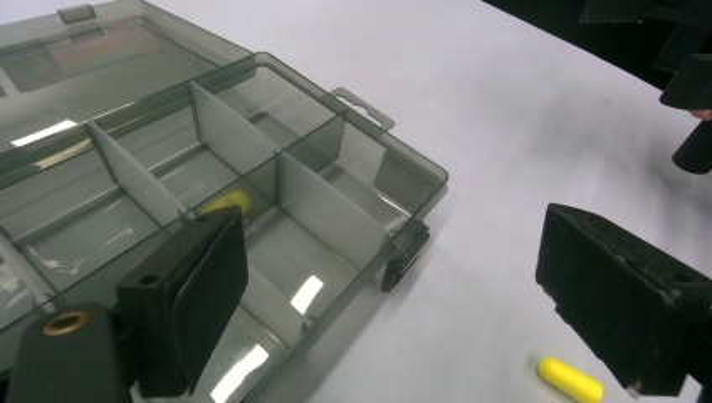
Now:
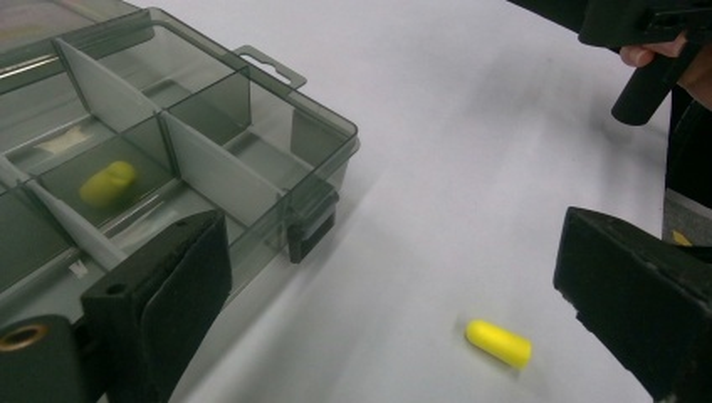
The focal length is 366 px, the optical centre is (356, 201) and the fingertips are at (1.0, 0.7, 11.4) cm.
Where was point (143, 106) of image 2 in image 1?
[263, 145]
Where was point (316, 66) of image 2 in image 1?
[387, 101]
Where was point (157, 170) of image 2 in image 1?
[264, 199]
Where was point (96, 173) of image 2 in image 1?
[217, 199]
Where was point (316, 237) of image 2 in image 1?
[406, 270]
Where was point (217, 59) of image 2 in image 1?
[317, 101]
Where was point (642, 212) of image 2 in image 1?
[702, 261]
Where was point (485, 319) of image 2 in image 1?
[557, 357]
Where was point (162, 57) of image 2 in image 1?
[258, 91]
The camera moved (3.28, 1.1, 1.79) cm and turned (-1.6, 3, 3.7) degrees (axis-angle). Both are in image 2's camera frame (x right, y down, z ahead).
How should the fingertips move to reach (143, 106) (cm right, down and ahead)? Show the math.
Same point in image 1: (263, 145)
Lens distortion: small
With the camera's turn undone = (263, 145) rotated by (1.6, -3, -3.7) degrees = (238, 140)
Shift in x = 238 - 143 = 95 px
Pixels from centre = 238 - 356 = -118 px
Depth = (focal length × move right - pixels from centre × move ahead) / shift = (366 × 3.28 - (-118) × 1.79) / 95 = (1200.48 - (-211.22)) / 95 = 1411.7 / 95 = 14.9 cm
Right of the camera = (x - centre x) × depth / focal length = (143 - 356) × 14.9 / 366 = -8.7 cm
Down from the camera = (y - centre y) × depth / focal length = (106 - 201) × 14.9 / 366 = -3.9 cm
From the fingertips = (right, down, depth) - fingertips = (-8.7, -3.9, 14.9) - (1.0, 0.7, 11.4) = (-9.7, -4.6, 3.5) cm
Between the fingers? no
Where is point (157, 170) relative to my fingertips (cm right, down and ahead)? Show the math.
Same point in image 1: (264, 199)
Lens distortion: small
With the camera's turn undone = (264, 199) rotated by (1.6, -3, -3.7) degrees = (243, 195)
Shift in x = 243 - 157 = 86 px
Pixels from centre = 243 - 356 = -113 px
Depth = (focal length × move right - pixels from centre × move ahead) / shift = (366 × 3.28 - (-113) × 1.79) / 86 = (1200.48 - (-202.27)) / 86 = 1402.75 / 86 = 16.3 cm
Right of the camera = (x - centre x) × depth / focal length = (157 - 356) × 16.3 / 366 = -8.9 cm
Down from the camera = (y - centre y) × depth / focal length = (170 - 201) × 16.3 / 366 = -1.4 cm
From the fingertips = (right, down, depth) - fingertips = (-8.9, -1.4, 16.3) - (1.0, 0.7, 11.4) = (-9.9, -2.1, 4.9) cm
Between the fingers? no
